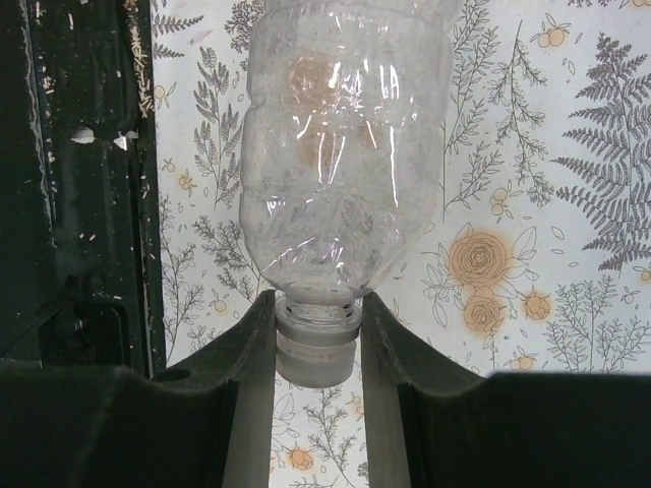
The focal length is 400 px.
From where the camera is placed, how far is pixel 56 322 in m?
0.315

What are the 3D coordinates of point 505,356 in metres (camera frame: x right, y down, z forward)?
(0.134, 0.081, 0.298)

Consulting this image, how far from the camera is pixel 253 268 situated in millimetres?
297

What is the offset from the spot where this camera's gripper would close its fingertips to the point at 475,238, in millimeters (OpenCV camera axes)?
(107, -26, 134)

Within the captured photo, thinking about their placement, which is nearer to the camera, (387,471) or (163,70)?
(387,471)

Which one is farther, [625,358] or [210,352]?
[625,358]

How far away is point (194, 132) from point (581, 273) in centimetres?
29.3

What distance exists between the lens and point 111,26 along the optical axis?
0.275 meters

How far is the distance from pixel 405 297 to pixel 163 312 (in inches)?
7.34

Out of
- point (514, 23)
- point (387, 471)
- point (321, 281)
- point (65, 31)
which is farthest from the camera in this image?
point (65, 31)

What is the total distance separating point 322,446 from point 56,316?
23.7 cm

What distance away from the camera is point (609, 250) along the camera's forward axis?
279mm

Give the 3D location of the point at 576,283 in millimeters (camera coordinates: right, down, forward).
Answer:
(180, 25, 284)

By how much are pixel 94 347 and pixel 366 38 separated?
31.9cm

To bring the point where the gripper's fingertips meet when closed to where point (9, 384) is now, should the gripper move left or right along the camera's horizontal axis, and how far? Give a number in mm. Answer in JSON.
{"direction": "left", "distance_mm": 25}

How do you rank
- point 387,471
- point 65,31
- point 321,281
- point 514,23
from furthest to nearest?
point 65,31, point 514,23, point 321,281, point 387,471

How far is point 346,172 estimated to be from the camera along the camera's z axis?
11.2 cm

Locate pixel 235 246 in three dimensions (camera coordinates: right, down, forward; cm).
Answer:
(-6.7, -0.1, 29.5)

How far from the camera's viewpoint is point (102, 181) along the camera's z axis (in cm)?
29.6

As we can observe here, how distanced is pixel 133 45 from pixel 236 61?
0.077 meters

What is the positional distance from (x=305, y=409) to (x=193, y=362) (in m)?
0.257

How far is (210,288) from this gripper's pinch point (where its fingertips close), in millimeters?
176

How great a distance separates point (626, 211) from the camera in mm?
273

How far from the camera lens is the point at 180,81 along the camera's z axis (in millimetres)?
275

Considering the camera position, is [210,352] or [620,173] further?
[620,173]

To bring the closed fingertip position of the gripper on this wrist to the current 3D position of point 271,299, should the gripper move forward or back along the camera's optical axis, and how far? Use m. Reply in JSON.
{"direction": "back", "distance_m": 0.020}

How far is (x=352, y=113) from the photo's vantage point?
108 mm
